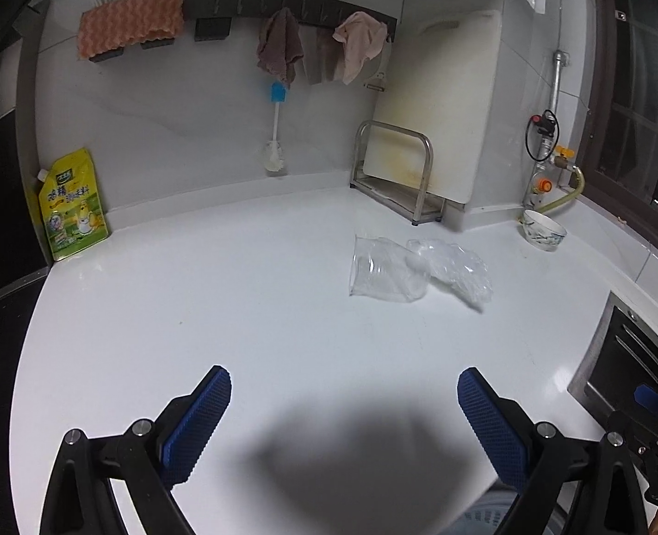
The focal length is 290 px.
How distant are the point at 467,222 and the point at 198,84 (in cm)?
57.2

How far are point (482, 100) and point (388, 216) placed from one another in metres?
0.286

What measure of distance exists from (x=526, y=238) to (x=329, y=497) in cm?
64.4

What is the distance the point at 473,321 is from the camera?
305 millimetres

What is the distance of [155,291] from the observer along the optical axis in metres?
0.304

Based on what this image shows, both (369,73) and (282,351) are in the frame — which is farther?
(369,73)

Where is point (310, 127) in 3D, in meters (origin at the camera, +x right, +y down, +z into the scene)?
(-0.042, -0.290, 0.539)

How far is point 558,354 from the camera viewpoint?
260 mm

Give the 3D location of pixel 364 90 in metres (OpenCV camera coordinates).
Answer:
(0.071, -0.389, 0.531)

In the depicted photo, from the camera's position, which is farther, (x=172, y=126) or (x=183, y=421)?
(x=172, y=126)

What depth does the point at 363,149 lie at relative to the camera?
23.79 inches

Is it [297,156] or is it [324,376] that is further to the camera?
[297,156]

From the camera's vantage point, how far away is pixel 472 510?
5.09 inches

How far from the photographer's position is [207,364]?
23.0 cm

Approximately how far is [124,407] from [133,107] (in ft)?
1.503

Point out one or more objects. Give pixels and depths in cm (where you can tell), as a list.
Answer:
- yellow detergent pouch (72, 206)
- crushed clear plastic cup (384, 270)
- brown rag (279, 48): 34.6 cm
- steel rack (393, 174): 53.4 cm
- crumpled clear plastic bag (456, 273)
- pink rag (358, 42)

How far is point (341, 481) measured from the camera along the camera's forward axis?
0.512ft

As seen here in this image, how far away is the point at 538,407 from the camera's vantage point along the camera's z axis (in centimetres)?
20.1
